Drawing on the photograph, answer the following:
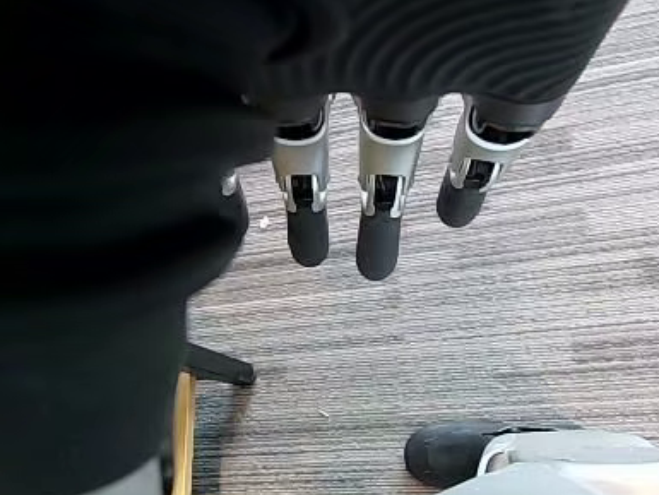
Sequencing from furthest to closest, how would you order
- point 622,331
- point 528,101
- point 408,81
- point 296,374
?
point 296,374 → point 622,331 → point 528,101 → point 408,81

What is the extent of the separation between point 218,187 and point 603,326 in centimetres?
53.2

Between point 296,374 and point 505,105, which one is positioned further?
point 296,374

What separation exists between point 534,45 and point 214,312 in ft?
1.949

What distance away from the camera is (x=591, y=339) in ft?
1.632

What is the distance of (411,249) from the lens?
1.911 feet

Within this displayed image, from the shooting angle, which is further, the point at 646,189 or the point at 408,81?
the point at 646,189

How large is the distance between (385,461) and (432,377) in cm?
9.8

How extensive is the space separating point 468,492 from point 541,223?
1.418 ft

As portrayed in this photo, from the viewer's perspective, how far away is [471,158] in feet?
0.467

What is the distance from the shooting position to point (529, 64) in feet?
0.245

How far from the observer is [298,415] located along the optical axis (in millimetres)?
559

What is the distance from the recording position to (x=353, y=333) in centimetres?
57.0

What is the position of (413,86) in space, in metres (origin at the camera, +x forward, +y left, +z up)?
(0.075, -0.012, 0.023)

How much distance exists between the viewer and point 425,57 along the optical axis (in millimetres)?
68

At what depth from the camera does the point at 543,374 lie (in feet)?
1.641

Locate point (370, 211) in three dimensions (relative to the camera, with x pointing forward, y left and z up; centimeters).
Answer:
(16.9, -1.4, 1.2)

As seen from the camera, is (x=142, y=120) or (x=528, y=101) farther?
(x=528, y=101)

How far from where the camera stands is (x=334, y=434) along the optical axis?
1.775 ft

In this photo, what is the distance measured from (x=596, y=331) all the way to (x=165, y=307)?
53.0cm

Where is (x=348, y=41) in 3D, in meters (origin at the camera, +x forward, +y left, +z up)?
(0.062, -0.002, 0.024)

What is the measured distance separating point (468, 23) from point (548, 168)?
554 millimetres

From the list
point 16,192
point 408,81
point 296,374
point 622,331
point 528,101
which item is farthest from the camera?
point 296,374
